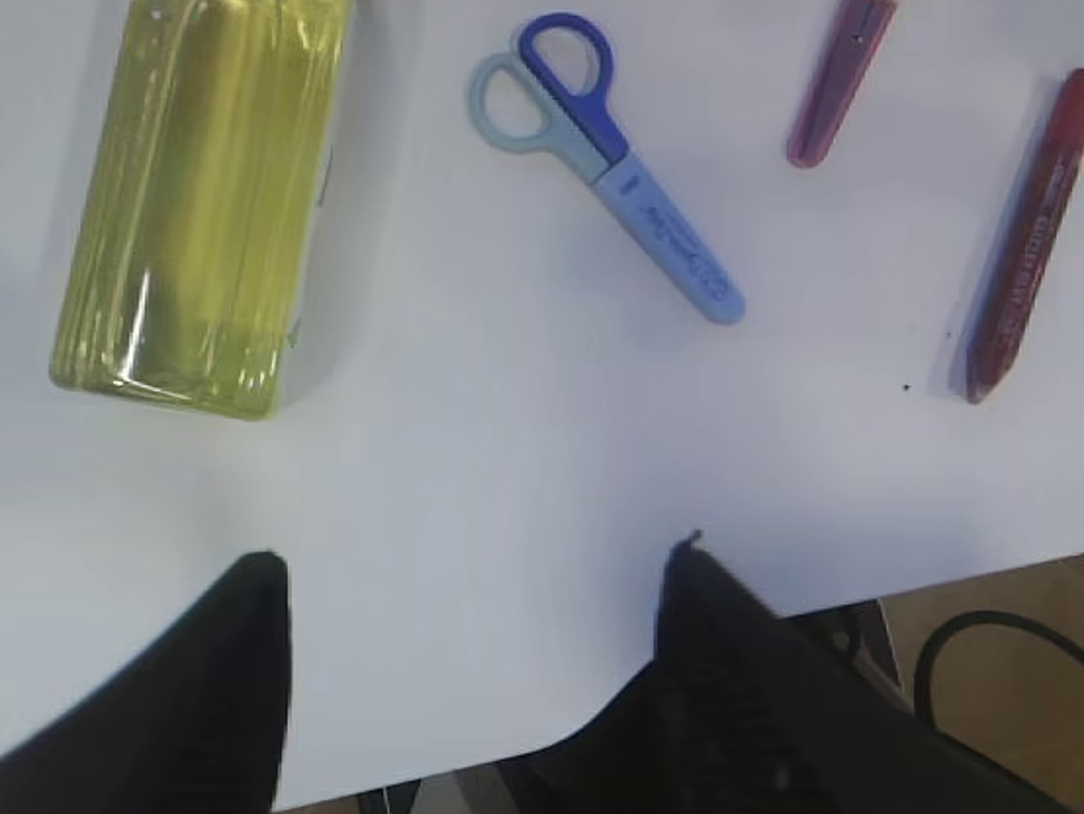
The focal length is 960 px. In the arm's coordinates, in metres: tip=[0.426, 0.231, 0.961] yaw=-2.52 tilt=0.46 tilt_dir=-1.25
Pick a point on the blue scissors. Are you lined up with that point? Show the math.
Blue scissors: at (605, 161)
Spot straight below the gripper: (379, 502)
Error right in the image ≈ 0.074 m
Error up in the image ≈ 0.114 m
Image right, in the arm's axes = (cos(yaw), sin(yaw)) = (cos(-2.52), sin(-2.52)) = (-0.813, -0.582)
Image up, in the arm's axes = (-sin(yaw), cos(yaw)) = (0.582, -0.813)
Move = error right × image right + error up × image up = 0.074 × (-0.813, -0.582) + 0.114 × (0.582, -0.813) = (0.006, -0.136) m
Goal = tip + move = (0.426, 0.231) + (0.006, -0.136) = (0.432, 0.095) m
Distance to move = √(0.006² + (-0.136)²) = 0.136 m
Lined up (within 0.02 m)? 0.136 ≥ 0.02, so no
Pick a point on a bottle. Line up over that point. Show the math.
Bottle: at (214, 169)
Spot straight below the gripper: (379, 502)
Error right in the image ≈ -0.048 m
Error up in the image ≈ 0.092 m
Image right, in the arm's axes = (cos(yaw), sin(yaw)) = (cos(-2.52), sin(-2.52)) = (-0.813, -0.582)
Image up, in the arm's axes = (-sin(yaw), cos(yaw)) = (0.582, -0.813)
Move = error right × image right + error up × image up = -0.048 × (-0.813, -0.582) + 0.092 × (0.582, -0.813) = (0.093, -0.047) m
Goal = tip + move = (0.426, 0.231) + (0.093, -0.047) = (0.519, 0.184) m
Distance to move = √(0.093² + (-0.047)²) = 0.104 m
Already lined up (within 0.02 m)? 0.104 ≥ 0.02, so no
